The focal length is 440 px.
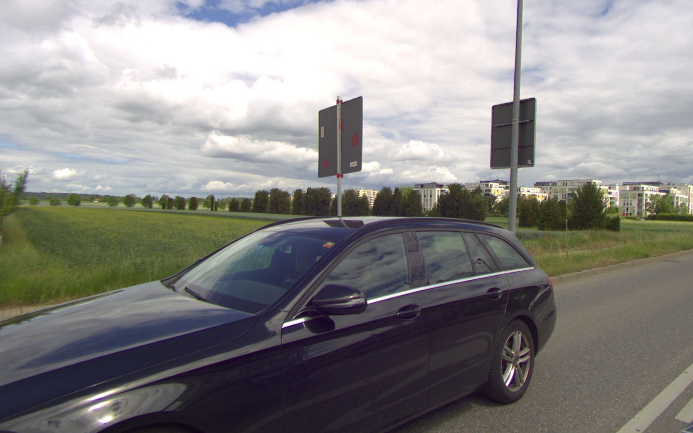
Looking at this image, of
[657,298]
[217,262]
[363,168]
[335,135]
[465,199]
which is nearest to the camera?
[217,262]

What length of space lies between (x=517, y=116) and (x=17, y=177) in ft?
75.5

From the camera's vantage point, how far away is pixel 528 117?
422 inches

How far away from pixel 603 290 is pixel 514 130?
4.16 metres

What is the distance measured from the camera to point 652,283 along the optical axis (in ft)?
31.6

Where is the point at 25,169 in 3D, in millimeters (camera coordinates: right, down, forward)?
(-16330, -2274, 22246)

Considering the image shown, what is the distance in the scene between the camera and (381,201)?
65.7 metres

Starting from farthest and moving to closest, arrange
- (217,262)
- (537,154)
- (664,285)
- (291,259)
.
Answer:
(537,154) → (664,285) → (291,259) → (217,262)

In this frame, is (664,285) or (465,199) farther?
(465,199)

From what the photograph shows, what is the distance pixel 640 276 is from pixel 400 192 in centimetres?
5434

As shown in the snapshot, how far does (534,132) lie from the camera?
1060 cm

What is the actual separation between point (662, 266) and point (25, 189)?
27301 millimetres

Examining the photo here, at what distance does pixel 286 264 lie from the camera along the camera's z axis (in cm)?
393

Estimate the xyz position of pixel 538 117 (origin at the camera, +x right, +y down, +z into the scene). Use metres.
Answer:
(4.57, -2.27, 10.52)

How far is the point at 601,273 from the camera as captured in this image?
11.0m

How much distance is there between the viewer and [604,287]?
29.5ft

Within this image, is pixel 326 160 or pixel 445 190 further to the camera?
pixel 445 190

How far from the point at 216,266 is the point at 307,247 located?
0.84 metres

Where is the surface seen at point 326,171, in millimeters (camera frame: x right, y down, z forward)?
(-306, -656, 6582)

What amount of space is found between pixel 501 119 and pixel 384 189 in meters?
55.3

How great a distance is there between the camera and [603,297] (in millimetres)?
7967

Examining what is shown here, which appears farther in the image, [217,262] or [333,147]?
[333,147]

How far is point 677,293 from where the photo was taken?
8.53 m
